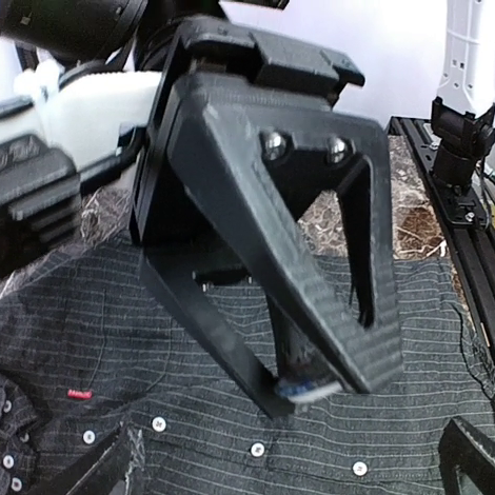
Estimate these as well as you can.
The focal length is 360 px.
Relative to the TCP, is the small red tag @ (80, 394) off to the right?
No
The brooch @ (308, 391) sideways from the fingers: how far? Tell me briefly.
Something like 0.4 cm right.
